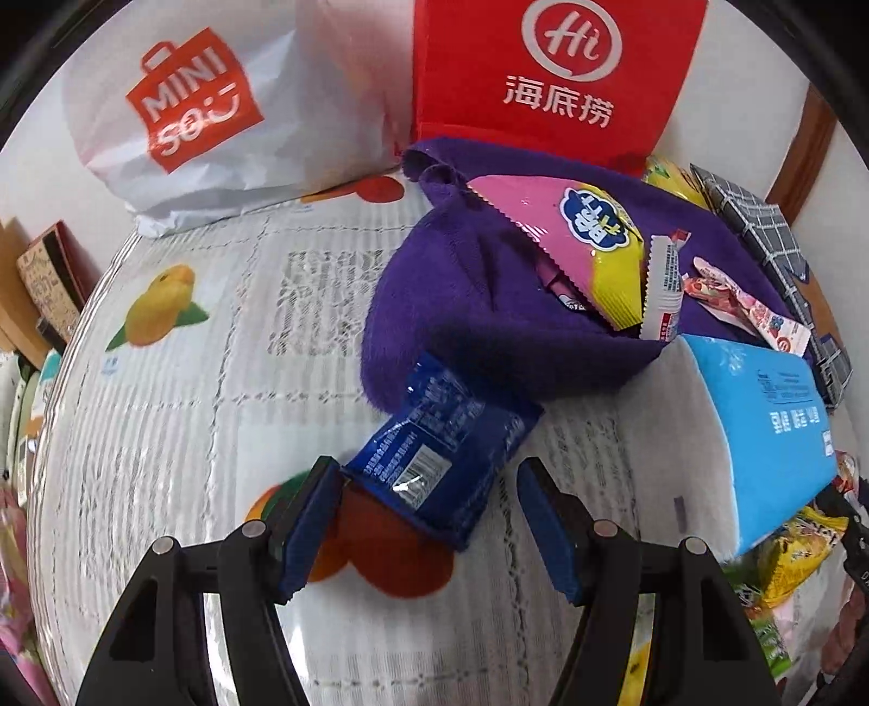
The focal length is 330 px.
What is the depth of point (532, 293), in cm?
17.6
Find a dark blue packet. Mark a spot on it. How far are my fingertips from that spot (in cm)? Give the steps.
Where the fingertips would meet: at (428, 464), depth ≈ 13.1 cm
Dark blue packet: at (433, 464), depth ≈ 11.0 cm
Ahead = object depth − fingertip depth = 11.0 − 13.1 = -2.1 cm
Right of the fingertips ≈ 0.2 cm
Down from the fingertips ≈ -0.5 cm
Distance = √(ahead² + right² + down²) = √((-2.1)² + 0.2² + (-0.5)²) = 2.2 cm
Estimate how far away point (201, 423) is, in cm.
12.6
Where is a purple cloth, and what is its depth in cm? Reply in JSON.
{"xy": [460, 292], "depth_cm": 12.6}
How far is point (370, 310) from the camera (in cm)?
13.0
